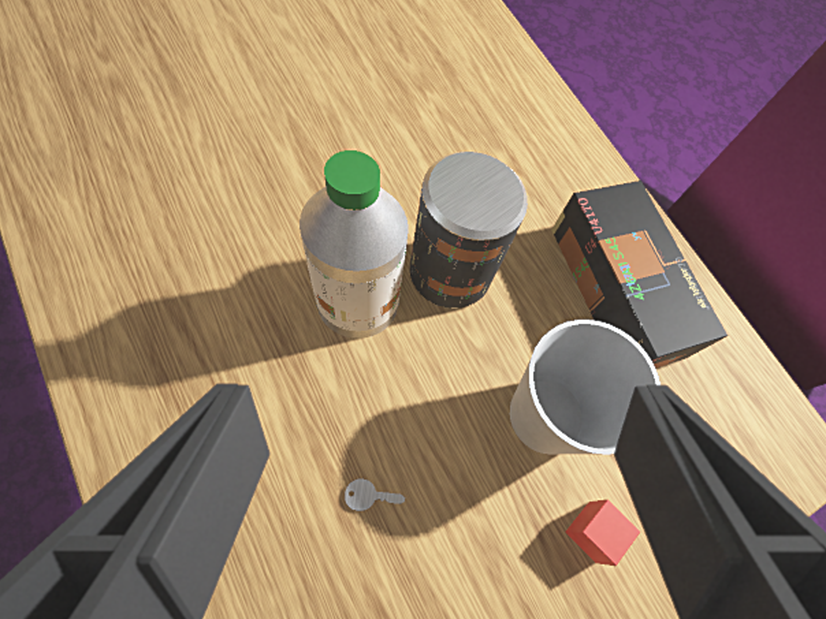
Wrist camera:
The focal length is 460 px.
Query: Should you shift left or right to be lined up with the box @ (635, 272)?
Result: right
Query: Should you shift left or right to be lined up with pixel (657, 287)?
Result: right
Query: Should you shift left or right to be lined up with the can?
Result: right
